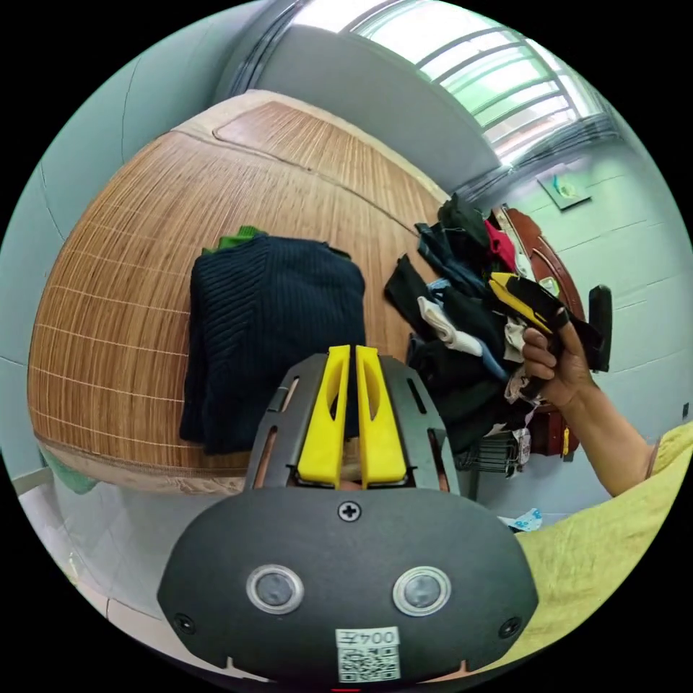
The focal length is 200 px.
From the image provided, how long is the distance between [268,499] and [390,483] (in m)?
0.040

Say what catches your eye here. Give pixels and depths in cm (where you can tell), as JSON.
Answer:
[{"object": "black long sleeve", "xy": [274, 339], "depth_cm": 23.0}, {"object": "bamboo mat", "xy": [123, 289]}, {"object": "green garment", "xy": [234, 238]}]

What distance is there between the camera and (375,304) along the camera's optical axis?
17.15 inches

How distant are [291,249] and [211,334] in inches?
6.65

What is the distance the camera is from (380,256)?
1.557 ft

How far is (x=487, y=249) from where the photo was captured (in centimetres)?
72.1

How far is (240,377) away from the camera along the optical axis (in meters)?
0.208

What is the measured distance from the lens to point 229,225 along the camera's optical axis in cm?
28.7

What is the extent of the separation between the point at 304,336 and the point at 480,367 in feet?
1.673

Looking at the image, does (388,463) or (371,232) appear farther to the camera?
(371,232)

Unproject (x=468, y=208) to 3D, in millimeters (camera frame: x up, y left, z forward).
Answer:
(676, -560, 715)

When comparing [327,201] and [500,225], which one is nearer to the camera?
[327,201]

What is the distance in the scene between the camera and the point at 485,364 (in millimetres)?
519

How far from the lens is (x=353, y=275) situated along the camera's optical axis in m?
0.310

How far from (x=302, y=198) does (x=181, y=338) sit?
1.261ft

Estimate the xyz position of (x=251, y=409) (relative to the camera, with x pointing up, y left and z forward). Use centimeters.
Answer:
(-6.6, 11.4, 22.0)

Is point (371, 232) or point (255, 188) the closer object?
point (255, 188)

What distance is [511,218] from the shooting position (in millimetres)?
1094
